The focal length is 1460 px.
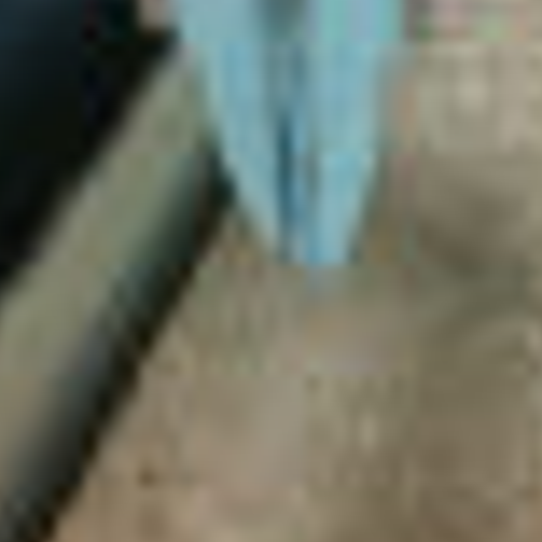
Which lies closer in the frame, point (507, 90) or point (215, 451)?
point (215, 451)

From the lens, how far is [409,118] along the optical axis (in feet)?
1.124

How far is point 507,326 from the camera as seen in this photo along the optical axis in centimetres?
30.5

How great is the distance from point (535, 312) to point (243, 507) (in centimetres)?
7.2

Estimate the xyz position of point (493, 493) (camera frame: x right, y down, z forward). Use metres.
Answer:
(0.043, 0.043, 0.284)

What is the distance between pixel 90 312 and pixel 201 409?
0.148 feet

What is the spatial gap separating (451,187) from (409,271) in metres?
0.024

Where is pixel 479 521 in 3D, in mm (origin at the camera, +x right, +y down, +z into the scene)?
(40, 48, 282)

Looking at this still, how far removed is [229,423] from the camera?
30.7 cm

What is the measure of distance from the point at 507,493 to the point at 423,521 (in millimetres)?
17

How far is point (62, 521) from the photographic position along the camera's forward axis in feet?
0.987

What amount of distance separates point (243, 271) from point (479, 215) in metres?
0.054

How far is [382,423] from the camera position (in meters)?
0.299

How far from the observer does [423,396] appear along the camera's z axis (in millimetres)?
300

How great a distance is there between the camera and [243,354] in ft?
1.035

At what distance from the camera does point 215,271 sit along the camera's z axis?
12.96 inches

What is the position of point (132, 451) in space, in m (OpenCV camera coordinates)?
(-0.029, 0.037, 0.308)

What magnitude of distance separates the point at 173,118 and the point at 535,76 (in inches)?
4.18

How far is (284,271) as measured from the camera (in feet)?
1.068
